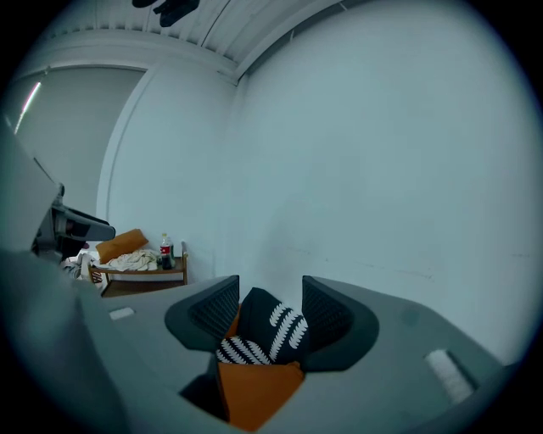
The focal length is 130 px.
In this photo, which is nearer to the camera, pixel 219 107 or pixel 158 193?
pixel 158 193

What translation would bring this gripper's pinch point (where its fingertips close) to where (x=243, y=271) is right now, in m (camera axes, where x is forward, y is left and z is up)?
(0.711, 0.180, -0.331)

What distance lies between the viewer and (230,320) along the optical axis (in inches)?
3.05

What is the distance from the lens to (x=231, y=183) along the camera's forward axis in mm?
1036

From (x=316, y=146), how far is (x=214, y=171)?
94.4 cm

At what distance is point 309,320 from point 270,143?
807 millimetres

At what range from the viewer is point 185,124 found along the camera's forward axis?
34.33 inches

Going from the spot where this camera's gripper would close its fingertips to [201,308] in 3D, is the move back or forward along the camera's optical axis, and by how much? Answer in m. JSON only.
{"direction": "back", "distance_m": 0.053}

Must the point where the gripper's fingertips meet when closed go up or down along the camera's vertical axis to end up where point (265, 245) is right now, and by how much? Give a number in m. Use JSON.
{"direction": "down", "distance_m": 0.110}

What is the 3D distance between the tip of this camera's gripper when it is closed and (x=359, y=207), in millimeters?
392

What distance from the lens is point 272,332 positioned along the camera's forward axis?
1.512 ft

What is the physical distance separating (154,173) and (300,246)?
116.0 cm

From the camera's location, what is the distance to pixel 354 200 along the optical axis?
0.374 meters

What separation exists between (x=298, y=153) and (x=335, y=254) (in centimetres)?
46.1

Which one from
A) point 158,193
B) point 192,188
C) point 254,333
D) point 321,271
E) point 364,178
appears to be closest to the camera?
point 364,178

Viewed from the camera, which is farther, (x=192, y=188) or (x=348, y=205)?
(x=192, y=188)

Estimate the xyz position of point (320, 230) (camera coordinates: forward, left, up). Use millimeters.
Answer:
(460, -185, -60)

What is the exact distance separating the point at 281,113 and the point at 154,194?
42.50 inches

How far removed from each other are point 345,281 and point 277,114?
938 millimetres

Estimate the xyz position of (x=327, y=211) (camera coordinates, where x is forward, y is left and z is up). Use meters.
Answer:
(0.444, -0.205, 0.013)

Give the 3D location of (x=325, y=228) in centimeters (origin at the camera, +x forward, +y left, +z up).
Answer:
(44.5, -19.9, -4.9)

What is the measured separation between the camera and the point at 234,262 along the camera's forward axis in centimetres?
90.4

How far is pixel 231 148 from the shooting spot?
1064mm

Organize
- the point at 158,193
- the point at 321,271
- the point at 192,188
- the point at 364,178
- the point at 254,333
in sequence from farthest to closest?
the point at 192,188 → the point at 158,193 → the point at 254,333 → the point at 321,271 → the point at 364,178

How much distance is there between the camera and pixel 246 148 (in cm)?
90.5

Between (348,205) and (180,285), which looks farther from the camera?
(180,285)

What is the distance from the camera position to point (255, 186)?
77.4 cm
